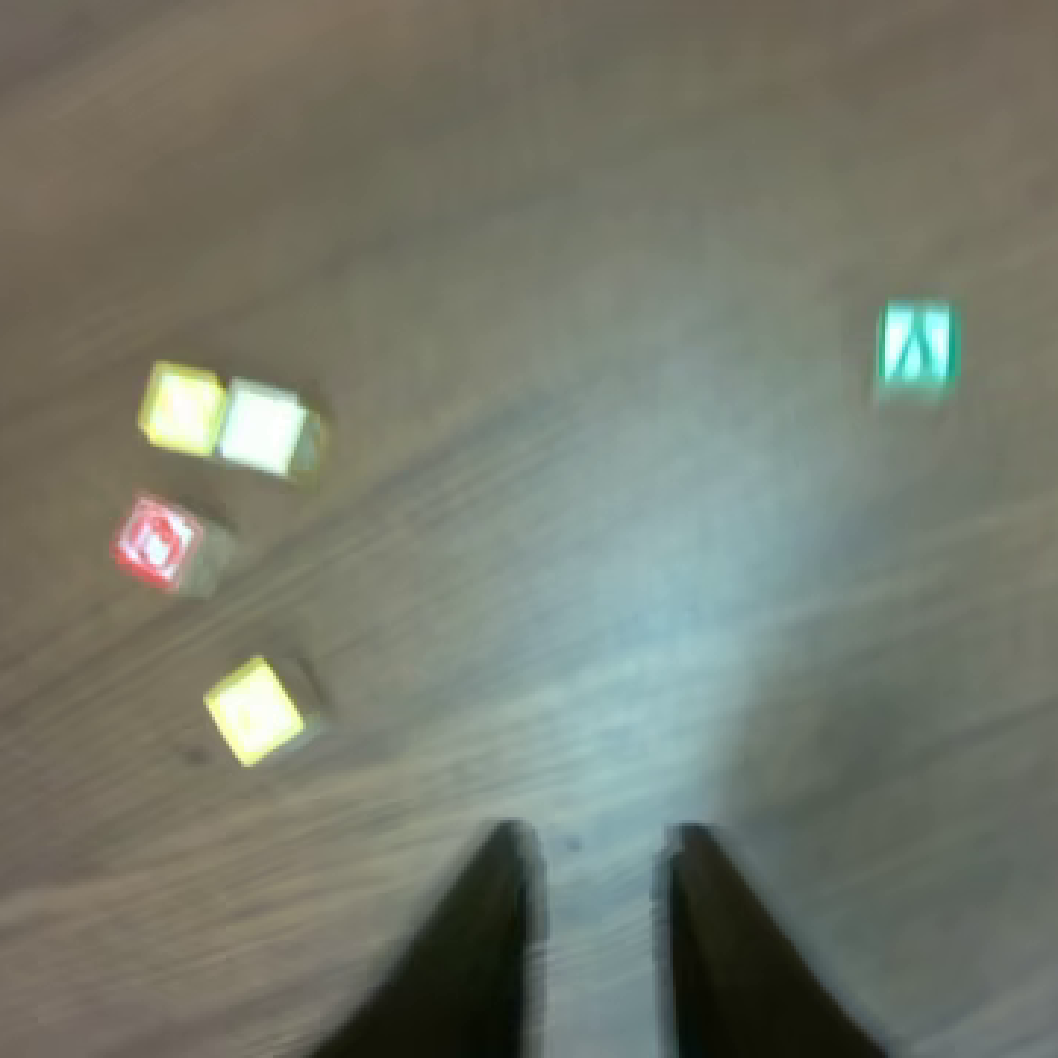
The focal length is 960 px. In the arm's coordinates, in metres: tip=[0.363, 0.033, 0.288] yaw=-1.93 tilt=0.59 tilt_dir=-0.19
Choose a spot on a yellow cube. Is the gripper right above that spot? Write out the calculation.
Yellow cube: pixel (254, 709)
Going straight down, the gripper lands at: (676, 722)
Error right in the image: about -0.165 m
Error up in the image: about 0.003 m
Image right, in the arm's axes = (cos(yaw), sin(yaw)) = (cos(-1.93), sin(-1.93)) = (-0.352, -0.936)
Image up, in the arm's axes = (-sin(yaw), cos(yaw)) = (0.936, -0.352)
Move = error right * image right + error up * image up = -0.165 * (-0.352, -0.936) + 0.003 * (0.936, -0.352) = (0.061, 0.153) m
New position = tip + move = (0.363, 0.033) + (0.061, 0.153) = (0.424, 0.186) m
Length of the move = sqrt(0.061^2 + 0.153^2) = 0.165 m
Lined up (within 0.02 m)? 0.165 >= 0.02, so no
